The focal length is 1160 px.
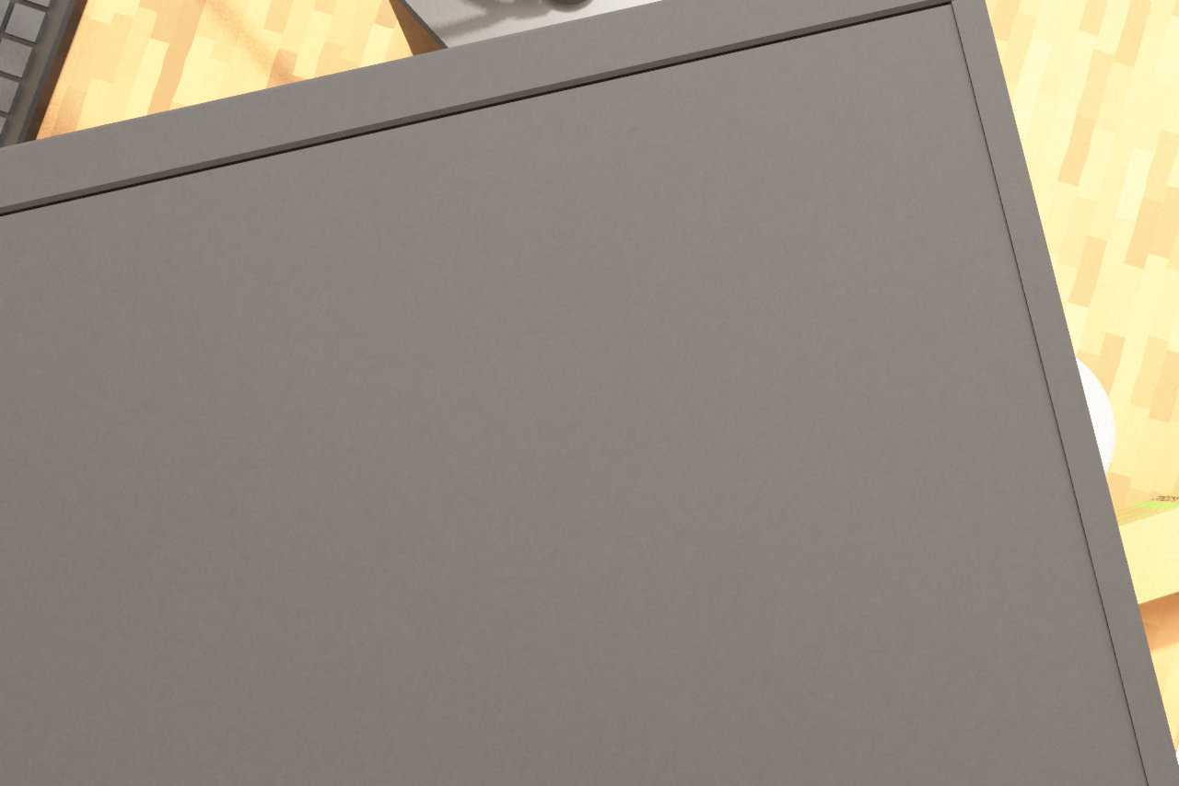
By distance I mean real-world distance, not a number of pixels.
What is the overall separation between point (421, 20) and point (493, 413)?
0.309 metres

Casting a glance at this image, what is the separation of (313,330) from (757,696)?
4.74 inches

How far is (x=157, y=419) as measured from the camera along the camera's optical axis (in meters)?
0.245

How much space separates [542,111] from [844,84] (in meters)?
0.065

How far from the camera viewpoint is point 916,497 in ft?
0.798

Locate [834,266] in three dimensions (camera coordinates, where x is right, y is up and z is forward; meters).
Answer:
(0.052, 0.027, 0.246)

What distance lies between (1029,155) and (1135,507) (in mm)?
185

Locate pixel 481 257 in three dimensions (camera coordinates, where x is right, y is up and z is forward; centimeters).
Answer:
(-2.3, 2.9, 24.6)

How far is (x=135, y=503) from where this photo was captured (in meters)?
0.243

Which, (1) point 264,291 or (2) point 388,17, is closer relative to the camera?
(1) point 264,291

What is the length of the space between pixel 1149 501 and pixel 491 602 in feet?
1.474

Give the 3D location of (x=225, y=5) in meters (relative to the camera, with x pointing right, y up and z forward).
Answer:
(-0.188, 0.200, 0.600)

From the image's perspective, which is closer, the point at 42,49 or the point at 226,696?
the point at 226,696

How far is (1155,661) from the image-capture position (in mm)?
579

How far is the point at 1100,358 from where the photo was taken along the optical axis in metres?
0.588

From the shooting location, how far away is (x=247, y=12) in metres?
0.600

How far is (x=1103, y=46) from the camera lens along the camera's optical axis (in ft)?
1.959

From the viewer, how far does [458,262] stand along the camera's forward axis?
0.246 metres

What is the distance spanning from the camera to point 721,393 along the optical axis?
24.4 cm

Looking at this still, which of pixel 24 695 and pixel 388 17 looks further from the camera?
pixel 388 17

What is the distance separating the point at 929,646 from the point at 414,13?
36.8 cm
